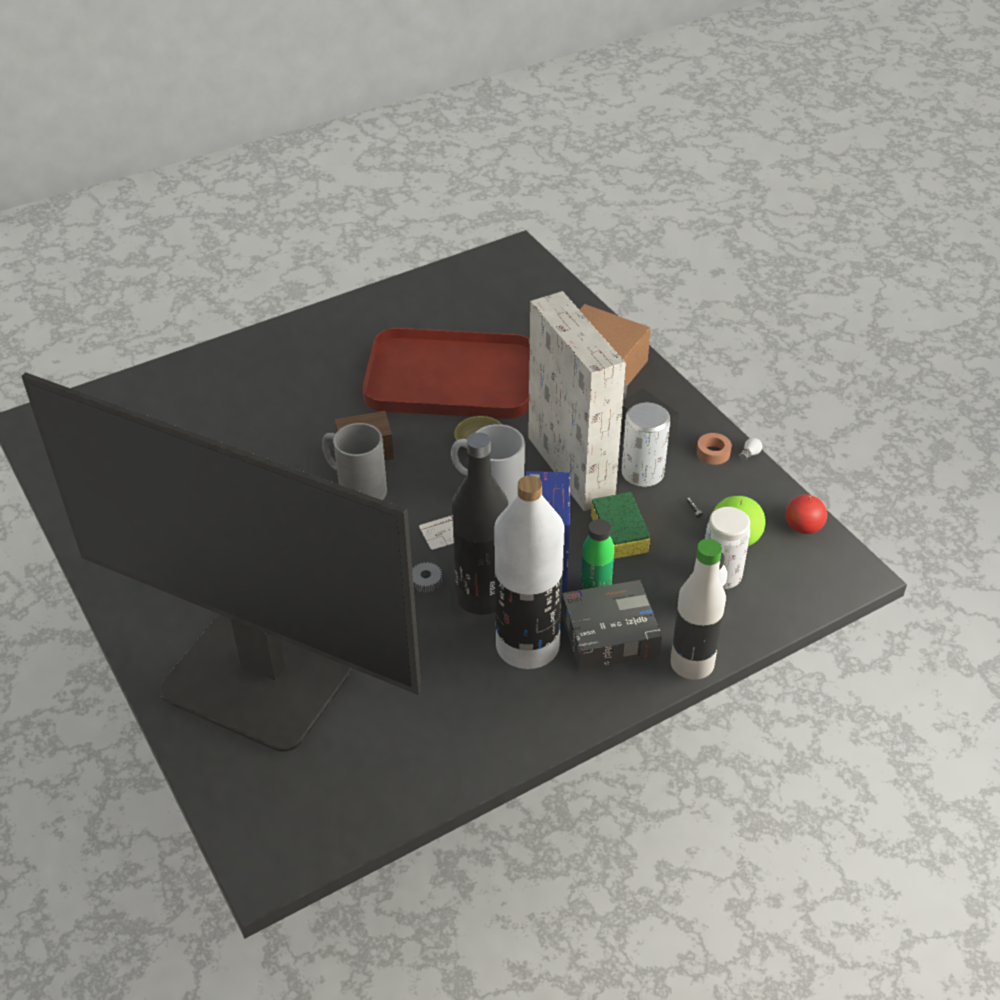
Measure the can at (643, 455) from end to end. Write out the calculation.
True size ~ 13.3 cm
Edges: (640, 486), (649, 403)
Size in pixels = sqrt((649 - 640)**2 + (486 - 403)**2) = 83 px
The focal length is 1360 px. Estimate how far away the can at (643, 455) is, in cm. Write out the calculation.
Depth = focal length * true size / size in pixels = 1360 * 13.3 / 83 = 217.9 cm
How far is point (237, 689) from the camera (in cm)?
182.3
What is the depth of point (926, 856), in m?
2.392
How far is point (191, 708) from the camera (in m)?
1.801
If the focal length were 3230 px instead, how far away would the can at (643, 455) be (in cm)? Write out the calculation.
Depth = focal length * true size / size in pixels = 3230 * 13.3 / 83 = 517.6 cm
